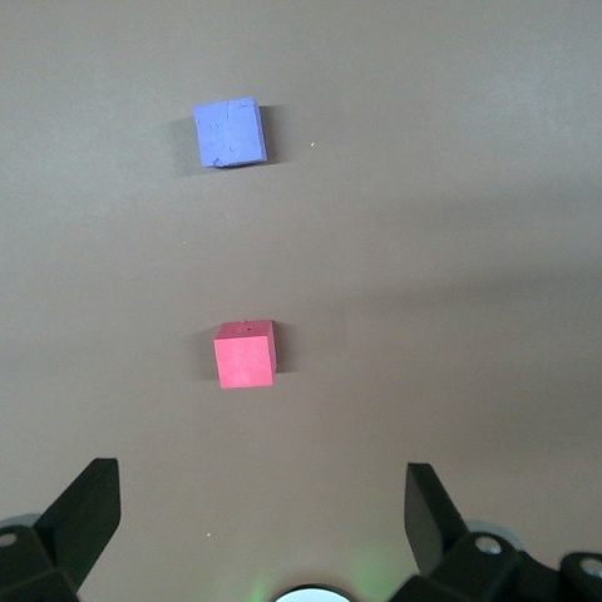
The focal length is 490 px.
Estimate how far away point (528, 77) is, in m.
0.509
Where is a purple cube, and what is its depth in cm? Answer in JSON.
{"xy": [228, 132], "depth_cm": 47.8}
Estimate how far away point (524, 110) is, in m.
0.517
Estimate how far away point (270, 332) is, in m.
0.564
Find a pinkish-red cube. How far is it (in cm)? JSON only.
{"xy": [243, 355], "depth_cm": 54.1}
